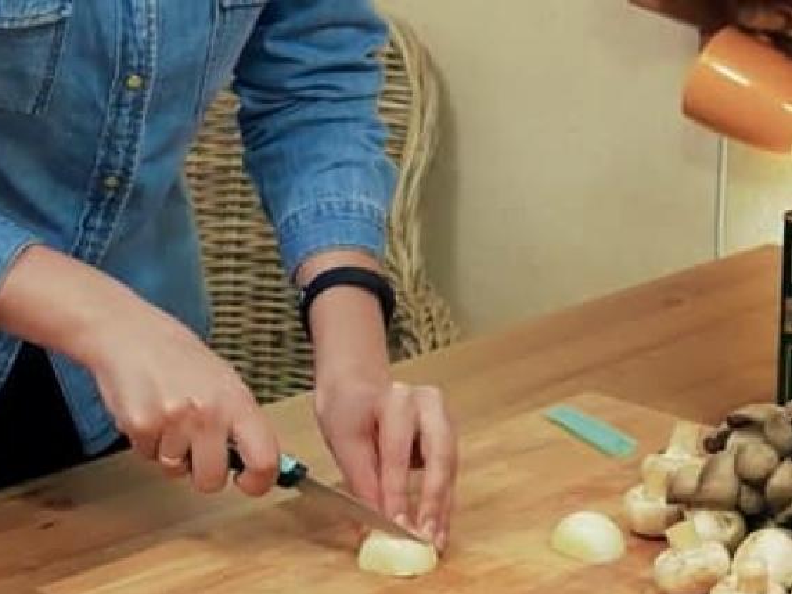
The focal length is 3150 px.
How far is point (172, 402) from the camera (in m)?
1.895
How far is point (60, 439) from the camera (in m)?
2.231
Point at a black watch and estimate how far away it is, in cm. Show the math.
Pixel: (352, 280)
Opposite edges: (299, 295), (392, 288)
Size in the image = sqrt((392 - 299)^2 + (295 - 288)^2) = 93 px
Actual size ≈ 6.4 cm
Distance = focal length * actual size / size in the image = 3150 * 6.4 / 93 = 216.8 cm
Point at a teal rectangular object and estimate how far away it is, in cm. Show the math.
Pixel: (593, 431)
Opposite edges: (547, 410), (634, 452)
Size in the image = sqrt((634 - 547)^2 + (452 - 410)^2) = 97 px
Actual size ≈ 6.6 cm
Distance = focal length * actual size / size in the image = 3150 * 6.6 / 97 = 214.3 cm
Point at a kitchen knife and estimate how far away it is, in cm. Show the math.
Pixel: (328, 496)
Opposite edges: (230, 449), (425, 542)
Size in the image = sqrt((425 - 230)^2 + (542 - 449)^2) = 216 px
Actual size ≈ 13.7 cm
Distance = focal length * actual size / size in the image = 3150 * 13.7 / 216 = 199.8 cm
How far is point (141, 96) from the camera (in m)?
2.079
